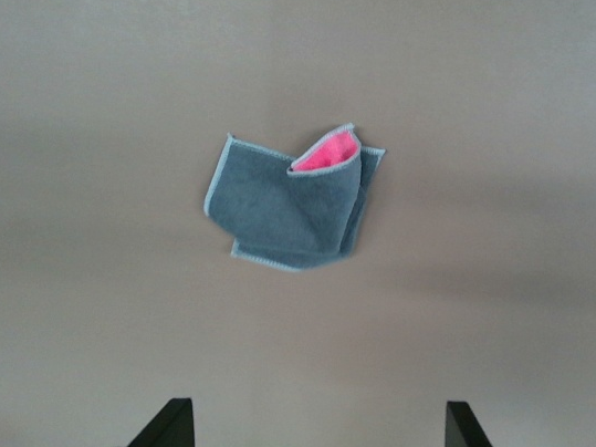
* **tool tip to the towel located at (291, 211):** 0.303 metres
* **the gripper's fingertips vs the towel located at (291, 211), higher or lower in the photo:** lower
